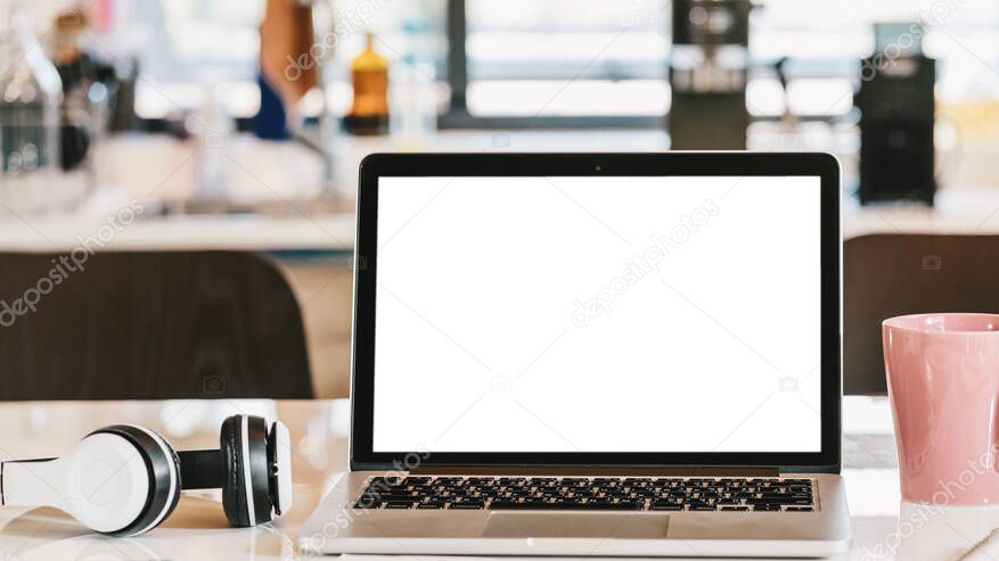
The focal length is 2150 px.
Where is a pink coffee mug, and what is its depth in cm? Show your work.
Position in the image: (965, 403)
Opposite edges: (960, 503), (967, 314)
Apparent size = √((967 − 960)² + (503 − 314)²) = 189 px
True size ≈ 11.6 cm
Distance = focal length × true size / apparent size = 2150 × 11.6 / 189 = 132.0 cm
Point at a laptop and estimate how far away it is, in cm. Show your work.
Position in the image: (592, 357)
Opposite edges: (354, 380), (840, 329)
Apparent size = √((840 − 354)² + (380 − 329)²) = 489 px
True size ≈ 31.4 cm
Distance = focal length × true size / apparent size = 2150 × 31.4 / 489 = 138.1 cm
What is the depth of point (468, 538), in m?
1.231
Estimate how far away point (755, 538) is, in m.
1.220
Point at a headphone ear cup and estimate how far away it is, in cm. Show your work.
Position in the image: (245, 471)
Opposite edges: (243, 415), (248, 525)
Apparent size = √((248 − 243)² + (525 − 415)²) = 110 px
True size ≈ 6.6 cm
Distance = focal length × true size / apparent size = 2150 × 6.6 / 110 = 129.0 cm
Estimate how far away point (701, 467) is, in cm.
136.2
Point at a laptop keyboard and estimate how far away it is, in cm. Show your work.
Position in the image: (591, 492)
Opposite edges: (360, 496), (812, 496)
Apparent size = 812 − 360 = 452 px
True size ≈ 27.5 cm
Distance = focal length × true size / apparent size = 2150 × 27.5 / 452 = 130.8 cm
